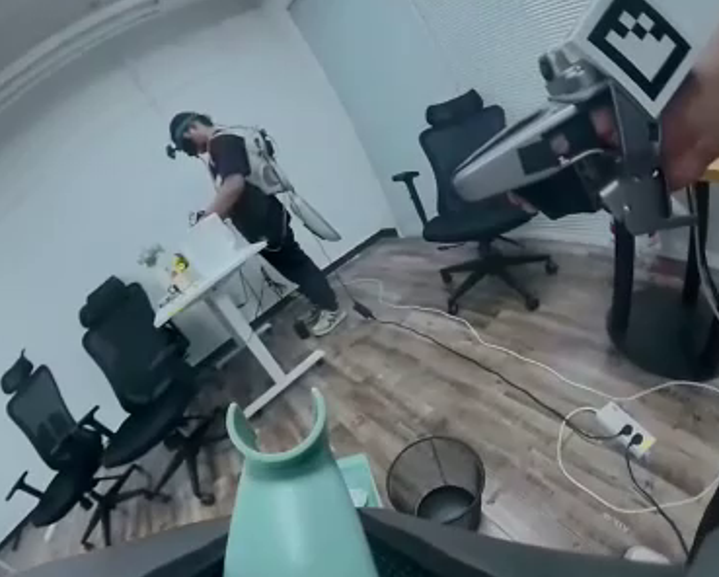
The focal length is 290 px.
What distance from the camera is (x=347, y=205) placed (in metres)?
2.881

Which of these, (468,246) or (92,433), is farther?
(468,246)

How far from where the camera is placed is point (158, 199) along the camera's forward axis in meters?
2.004

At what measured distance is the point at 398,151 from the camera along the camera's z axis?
2510 millimetres

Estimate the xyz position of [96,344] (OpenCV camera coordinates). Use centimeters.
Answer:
(-145.5, 23.2, 123.2)

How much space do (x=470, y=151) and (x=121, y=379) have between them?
2.324 meters

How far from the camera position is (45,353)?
1.527 meters

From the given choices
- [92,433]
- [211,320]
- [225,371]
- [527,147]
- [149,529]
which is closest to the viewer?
[527,147]

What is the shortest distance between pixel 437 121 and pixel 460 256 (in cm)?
88.9

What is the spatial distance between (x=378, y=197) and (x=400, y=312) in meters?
1.628

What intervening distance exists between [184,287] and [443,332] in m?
1.337

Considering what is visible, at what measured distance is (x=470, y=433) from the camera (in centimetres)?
92.3

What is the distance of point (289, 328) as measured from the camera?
2.249 metres

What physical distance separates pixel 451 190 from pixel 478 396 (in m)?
1.194

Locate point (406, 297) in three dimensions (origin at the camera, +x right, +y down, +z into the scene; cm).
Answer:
(30.1, 5.2, 193.0)

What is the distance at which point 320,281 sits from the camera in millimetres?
1948

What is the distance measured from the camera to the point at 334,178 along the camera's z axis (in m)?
2.757

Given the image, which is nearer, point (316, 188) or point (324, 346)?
point (324, 346)

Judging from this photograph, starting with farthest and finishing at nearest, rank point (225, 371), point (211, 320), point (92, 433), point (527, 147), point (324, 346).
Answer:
1. point (211, 320)
2. point (225, 371)
3. point (324, 346)
4. point (92, 433)
5. point (527, 147)

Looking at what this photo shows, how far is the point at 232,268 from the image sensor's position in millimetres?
1195

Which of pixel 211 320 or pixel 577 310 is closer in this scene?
pixel 577 310

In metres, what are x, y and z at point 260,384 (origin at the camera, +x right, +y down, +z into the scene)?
(-0.622, 0.595, 1.700)

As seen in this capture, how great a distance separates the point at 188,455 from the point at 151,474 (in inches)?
23.38
